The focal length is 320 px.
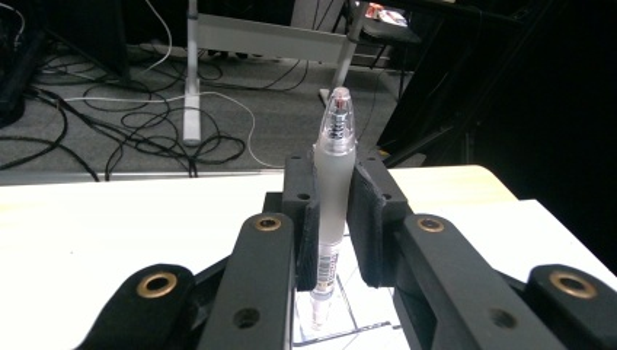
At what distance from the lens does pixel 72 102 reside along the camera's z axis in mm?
1258

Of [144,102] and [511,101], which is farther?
[144,102]

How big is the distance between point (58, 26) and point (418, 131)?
1543mm

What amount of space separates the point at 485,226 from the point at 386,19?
1.642 m

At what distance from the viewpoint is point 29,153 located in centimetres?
103.9

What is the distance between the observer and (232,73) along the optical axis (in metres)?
1.732

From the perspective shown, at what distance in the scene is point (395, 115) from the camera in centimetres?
135.1

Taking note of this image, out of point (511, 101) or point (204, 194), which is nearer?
point (204, 194)

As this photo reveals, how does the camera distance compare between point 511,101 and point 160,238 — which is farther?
point 511,101

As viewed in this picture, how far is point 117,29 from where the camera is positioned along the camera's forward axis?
1142 mm

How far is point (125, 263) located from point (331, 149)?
0.817 feet

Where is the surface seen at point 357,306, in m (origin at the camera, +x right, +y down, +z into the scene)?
(0.044, 0.120, 0.288)

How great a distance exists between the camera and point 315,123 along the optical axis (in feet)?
5.228

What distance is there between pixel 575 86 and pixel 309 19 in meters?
1.337

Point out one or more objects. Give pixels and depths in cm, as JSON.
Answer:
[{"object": "frosted pen", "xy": [333, 181], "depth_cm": 10.0}]

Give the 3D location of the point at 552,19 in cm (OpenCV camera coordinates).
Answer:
(74.9, -47.7, 96.3)

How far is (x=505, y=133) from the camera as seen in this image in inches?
45.43

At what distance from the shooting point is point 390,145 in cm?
142.3
